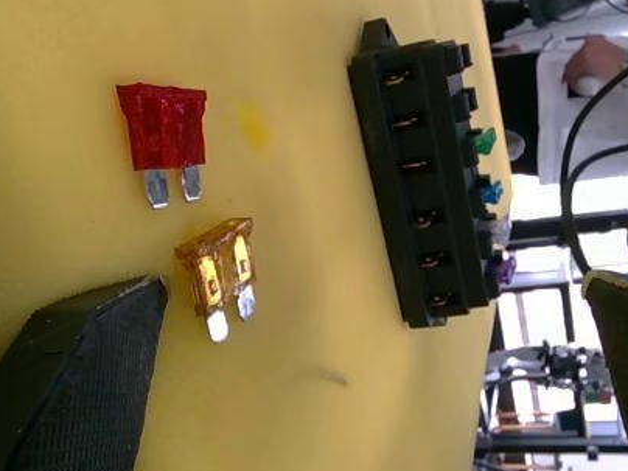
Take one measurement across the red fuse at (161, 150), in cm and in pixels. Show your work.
Physical size ≈ 2.0 cm
Endpoints: (161, 86), (161, 207)
Size in the image = 207 - 86 = 121 px
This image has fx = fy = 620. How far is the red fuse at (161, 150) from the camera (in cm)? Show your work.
Distance = focal length · physical size / size in the image = 620 · 2.0 / 121 = 10.2 cm
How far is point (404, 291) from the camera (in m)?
0.22
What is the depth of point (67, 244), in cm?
8.4
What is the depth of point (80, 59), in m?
0.09
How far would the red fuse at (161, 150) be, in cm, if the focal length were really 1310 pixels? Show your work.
Distance = focal length · physical size / size in the image = 1310 · 2.0 / 121 = 21.7 cm
